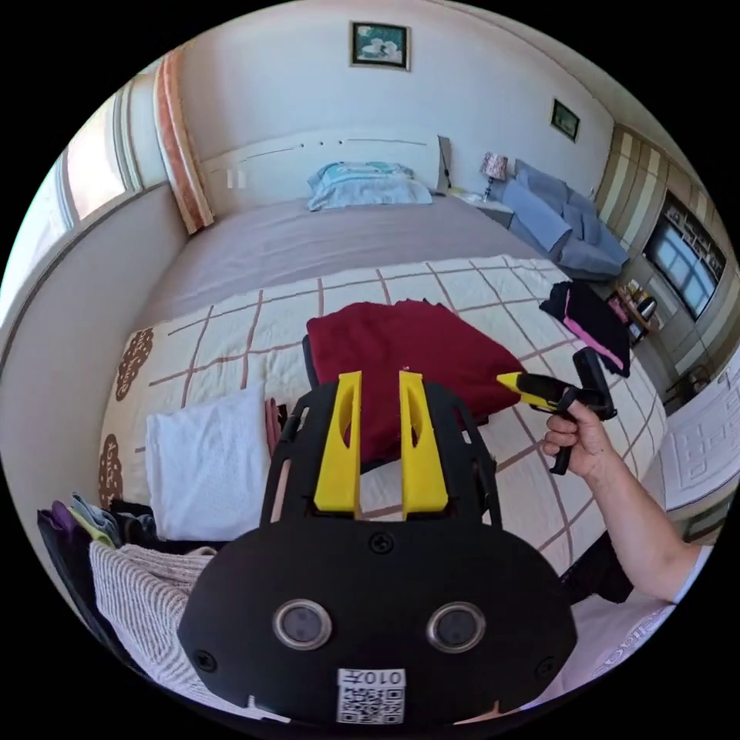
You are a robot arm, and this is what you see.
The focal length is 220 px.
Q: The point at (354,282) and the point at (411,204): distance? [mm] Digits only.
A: 1012
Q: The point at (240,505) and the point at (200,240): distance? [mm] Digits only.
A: 1679
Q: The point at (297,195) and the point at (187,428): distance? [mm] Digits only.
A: 1768
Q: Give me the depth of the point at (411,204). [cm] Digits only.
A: 112.2
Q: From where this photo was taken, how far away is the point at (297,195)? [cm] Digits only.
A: 123.3
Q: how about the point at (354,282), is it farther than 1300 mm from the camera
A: no
